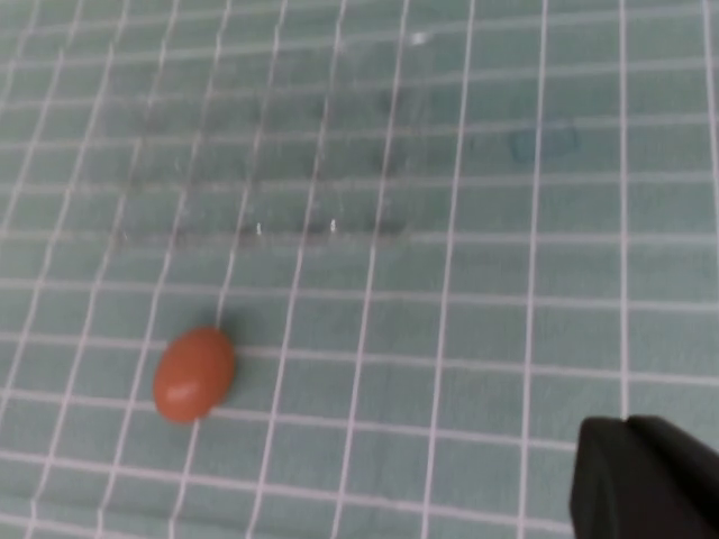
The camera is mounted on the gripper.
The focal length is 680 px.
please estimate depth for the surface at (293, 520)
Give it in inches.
Roughly 14.7 in.
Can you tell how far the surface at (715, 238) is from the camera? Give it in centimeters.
Approximately 36.1 cm.
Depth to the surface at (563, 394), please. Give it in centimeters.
35.5 cm.
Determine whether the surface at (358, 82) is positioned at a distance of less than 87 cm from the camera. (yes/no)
Yes.
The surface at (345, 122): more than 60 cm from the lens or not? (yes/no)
No.
